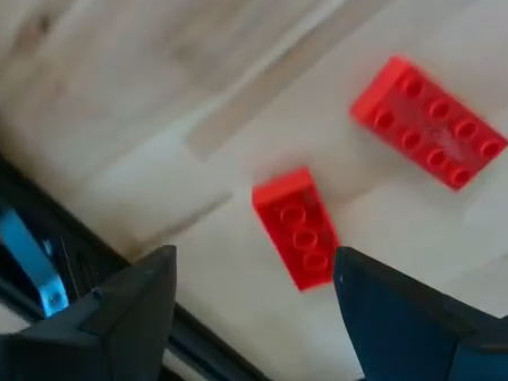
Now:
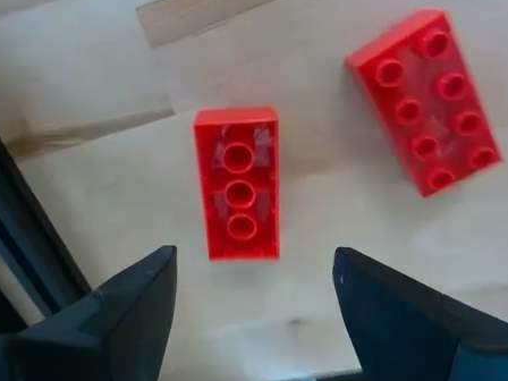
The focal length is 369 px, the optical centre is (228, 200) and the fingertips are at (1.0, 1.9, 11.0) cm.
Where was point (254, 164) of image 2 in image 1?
[307, 214]
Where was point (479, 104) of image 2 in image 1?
[470, 112]
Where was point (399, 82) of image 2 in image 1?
[396, 122]
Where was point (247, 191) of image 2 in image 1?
[309, 235]
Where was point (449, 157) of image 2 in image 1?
[463, 155]
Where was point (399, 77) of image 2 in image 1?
[394, 120]
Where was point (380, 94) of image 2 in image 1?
[385, 135]
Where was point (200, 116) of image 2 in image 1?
[254, 194]
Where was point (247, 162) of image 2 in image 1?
[301, 216]
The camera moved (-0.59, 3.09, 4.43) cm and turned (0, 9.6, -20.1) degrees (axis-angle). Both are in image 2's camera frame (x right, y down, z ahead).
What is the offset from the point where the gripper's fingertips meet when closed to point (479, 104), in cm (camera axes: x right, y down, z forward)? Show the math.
Match in image 1: (470, 112)
Lens distortion: small
Corrected for the turn = (470, 112) rotated by (0, -9.6, 20.1) degrees = (404, 190)
Disparity in y = 190 - 104 = 86 px
Pixels from centre = 190 - 200 = -10 px
Depth = (focal length * move down - pixels from centre * move ahead) / disparity = (369 * 3.09 - (-10) * 4.43) / 86 = (1140.21 - (-44.3)) / 86 = 1184.51 / 86 = 13.8 cm
Right of the camera = (x - centre x) * depth / focal length = (479 - 228) * 13.8 / 369 = 9.4 cm
Down from the camera = (y - centre y) * depth / focal length = (104 - 200) * 13.8 / 369 = -3.6 cm
From the fingertips = (right, down, depth) - fingertips = (9.4, -3.6, 13.8) - (1.0, 1.9, 11.0) = (8.4, -5.5, 2.8) cm
If I closed now, would that point be between the fingertips? no
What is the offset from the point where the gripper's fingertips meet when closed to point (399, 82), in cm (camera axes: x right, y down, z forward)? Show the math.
Match in image 1: (396, 122)
Lens distortion: small
Corrected for the turn = (396, 122) rotated by (0, -9.6, 20.1) degrees = (342, 175)
Disparity in y = 175 - 82 = 93 px
Pixels from centre = 175 - 200 = -25 px
Depth = (focal length * move down - pixels from centre * move ahead) / disparity = (369 * 3.09 - (-25) * 4.43) / 93 = (1140.21 - (-110.75)) / 93 = 1250.96 / 93 = 13.5 cm
Right of the camera = (x - centre x) * depth / focal length = (399 - 228) * 13.5 / 369 = 6.3 cm
Down from the camera = (y - centre y) * depth / focal length = (82 - 200) * 13.5 / 369 = -4.3 cm
From the fingertips = (right, down, depth) - fingertips = (6.3, -4.3, 13.5) - (1.0, 1.9, 11.0) = (5.3, -6.2, 2.5) cm
If I closed now, would that point be between the fingertips? no
